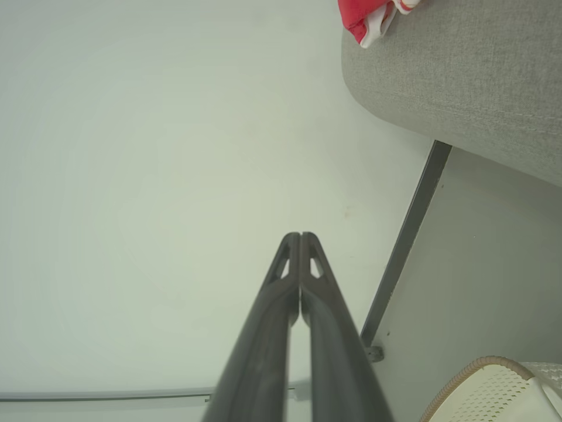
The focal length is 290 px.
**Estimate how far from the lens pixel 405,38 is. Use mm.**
~248 mm

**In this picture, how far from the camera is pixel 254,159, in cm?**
~58.7 cm

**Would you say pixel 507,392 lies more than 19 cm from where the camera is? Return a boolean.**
true

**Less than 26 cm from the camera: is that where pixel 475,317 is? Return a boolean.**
false

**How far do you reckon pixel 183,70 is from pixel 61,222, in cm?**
~38.1 cm

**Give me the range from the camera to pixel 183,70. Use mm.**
~512 mm

